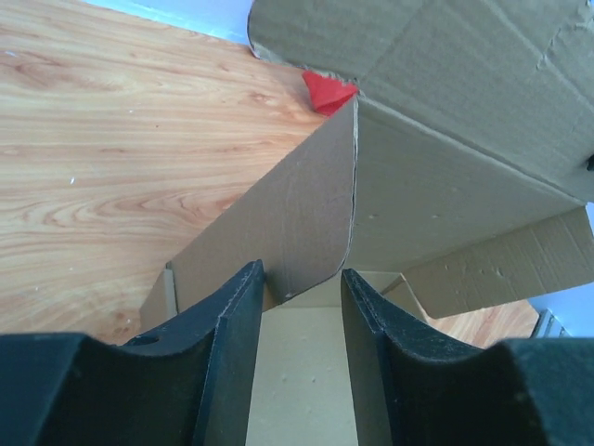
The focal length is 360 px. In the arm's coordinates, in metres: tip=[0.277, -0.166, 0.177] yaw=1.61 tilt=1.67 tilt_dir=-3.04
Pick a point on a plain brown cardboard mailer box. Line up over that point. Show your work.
Plain brown cardboard mailer box: at (448, 180)
Going straight down, the gripper lands at: (172, 401)
Gap right in the image ≈ 0.066 m
Gap up in the image ≈ 0.063 m
Image right, in the arm's axes = (cos(yaw), sin(yaw)) = (cos(1.61), sin(1.61)) = (-0.039, 0.999)
Image up, in the arm's axes = (-sin(yaw), cos(yaw)) = (-0.999, -0.039)
Move = gap right × image right + gap up × image up = 0.066 × (-0.039, 0.999) + 0.063 × (-0.999, -0.039) = (-0.066, 0.063) m
New position = tip + move = (0.277, -0.166) + (-0.066, 0.063) = (0.211, -0.103) m
Distance to move = √((-0.066)² + 0.063²) = 0.091 m
Already lined up (within 0.02 m)? 0.091 ≥ 0.02, so no
